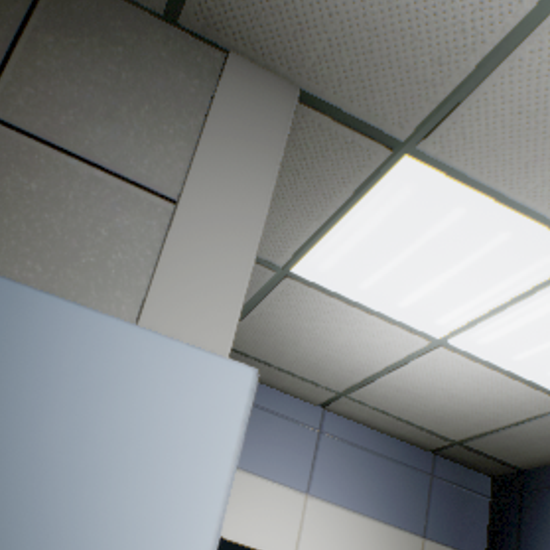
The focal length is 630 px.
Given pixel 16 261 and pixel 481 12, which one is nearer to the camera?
pixel 16 261

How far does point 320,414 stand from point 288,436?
0.33 m

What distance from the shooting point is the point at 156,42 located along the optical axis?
7.80 ft

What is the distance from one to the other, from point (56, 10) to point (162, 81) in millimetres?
414

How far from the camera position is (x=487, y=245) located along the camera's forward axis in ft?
10.0

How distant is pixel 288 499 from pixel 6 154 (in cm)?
319

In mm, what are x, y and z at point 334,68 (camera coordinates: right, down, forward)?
(180, -691, 2470)

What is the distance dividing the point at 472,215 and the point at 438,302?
0.65 m

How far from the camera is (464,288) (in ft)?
10.9

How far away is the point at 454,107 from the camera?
2.54 metres

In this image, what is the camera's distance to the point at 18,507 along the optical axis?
1299mm

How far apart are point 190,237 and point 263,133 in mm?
543

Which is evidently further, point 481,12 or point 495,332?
point 495,332

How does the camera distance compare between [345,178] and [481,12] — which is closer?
[481,12]

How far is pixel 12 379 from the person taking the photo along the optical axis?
1444mm

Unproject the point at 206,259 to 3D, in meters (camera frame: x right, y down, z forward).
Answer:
(-0.23, -0.04, 2.01)

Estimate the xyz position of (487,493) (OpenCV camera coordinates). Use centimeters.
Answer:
(167, 176, 508)

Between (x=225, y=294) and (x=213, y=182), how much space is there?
1.33ft

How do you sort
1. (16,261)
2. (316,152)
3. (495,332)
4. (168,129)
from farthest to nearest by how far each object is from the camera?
(495,332) → (316,152) → (168,129) → (16,261)

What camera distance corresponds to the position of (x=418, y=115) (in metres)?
2.57

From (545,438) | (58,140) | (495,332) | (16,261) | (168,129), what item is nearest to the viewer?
(16,261)

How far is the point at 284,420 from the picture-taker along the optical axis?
455 cm

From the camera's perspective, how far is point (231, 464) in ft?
5.08
